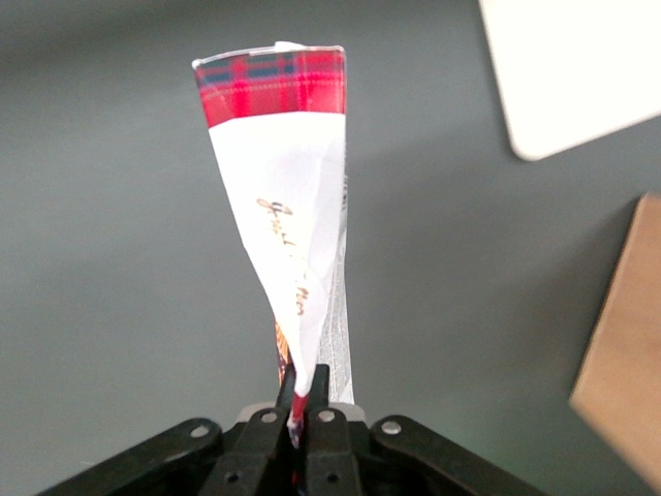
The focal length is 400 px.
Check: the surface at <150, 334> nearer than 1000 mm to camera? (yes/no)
yes
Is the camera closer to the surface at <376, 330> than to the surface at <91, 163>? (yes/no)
no
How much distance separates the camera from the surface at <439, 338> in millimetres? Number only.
630
